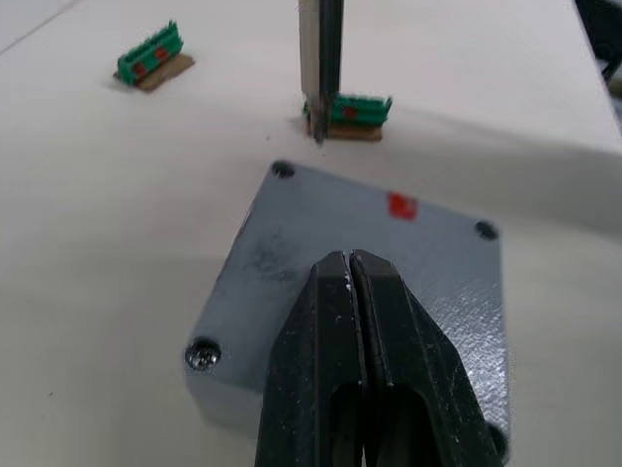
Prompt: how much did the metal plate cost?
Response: there's no way to tell its price from the photo.

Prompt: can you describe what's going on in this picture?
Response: a dark gripper is reaching over a grey metal plate that has dark screws or holes near its corners and a small red mark along one edge. beyond it are two small green pieces on brown bases, and a narrow metal tool-like thing points down from the top. it's all on a pale, whitish surface.

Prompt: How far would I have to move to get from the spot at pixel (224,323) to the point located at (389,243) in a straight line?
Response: Estimated: 5.1cm.

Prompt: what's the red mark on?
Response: it's on the flat grey plate, near one of its edges.

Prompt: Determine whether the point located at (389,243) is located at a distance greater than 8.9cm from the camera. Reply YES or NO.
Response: YES

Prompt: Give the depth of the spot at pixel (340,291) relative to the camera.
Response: The spot at pixel (340,291) sits about 7.9cm away.

